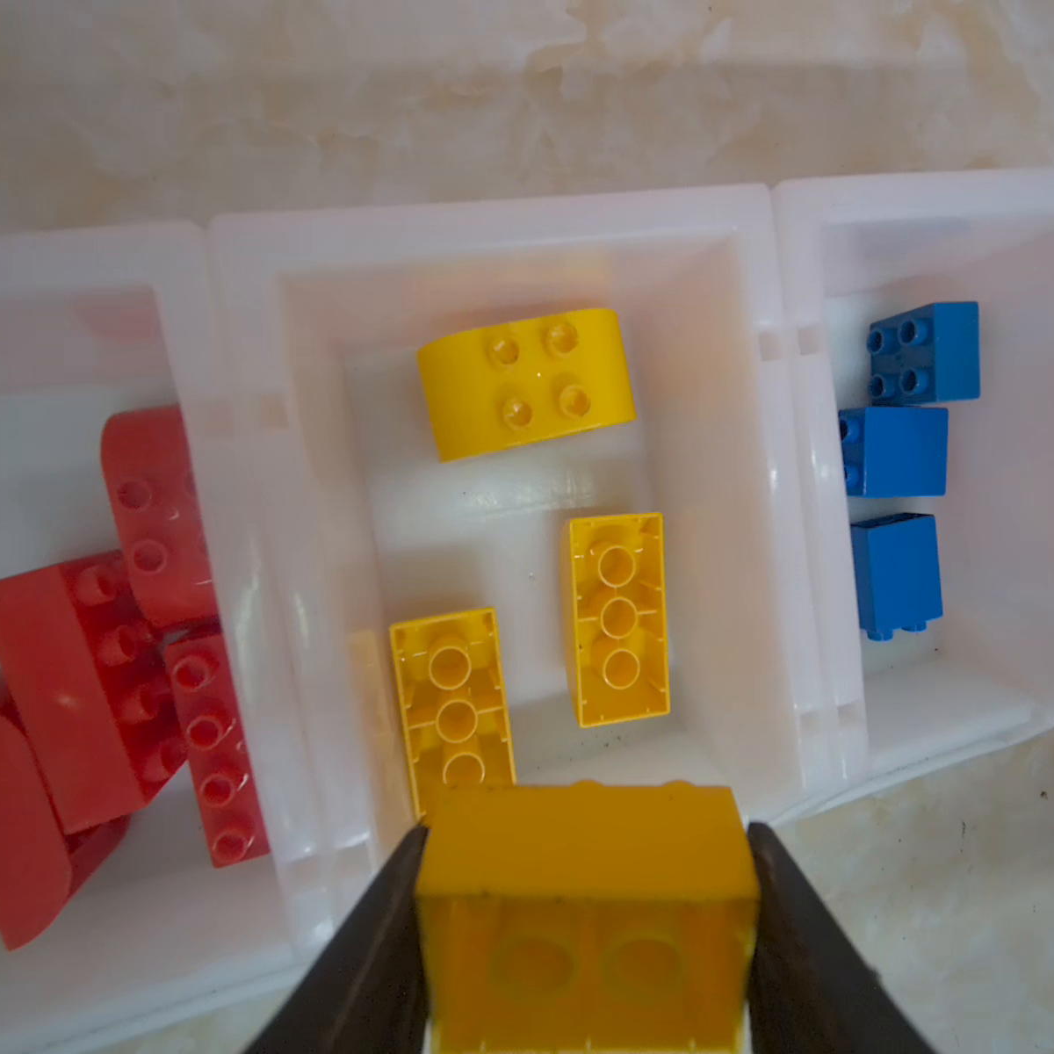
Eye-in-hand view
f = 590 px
Query: To find the blue brick seen at (893,441) in the image after spotting the yellow brick seen at (612,554), should I look left or right? Format: JSON
Result: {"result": "right"}
Query: Which way should a wrist camera swing, left or right, to re-center its view from the yellow lego seen at (519,382) to the blue block seen at (899,590)? Format: JSON
Result: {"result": "right"}
Query: Which direction, as seen by the camera, would carry the blue block seen at (899,590) toward the yellow brick seen at (612,554) rather than away from it: left or right? Format: JSON
Result: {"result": "left"}
Query: To protect a centred gripper from the blue brick seen at (893,441), on which side should a bumper pad go, left or right? Format: JSON
Result: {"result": "right"}
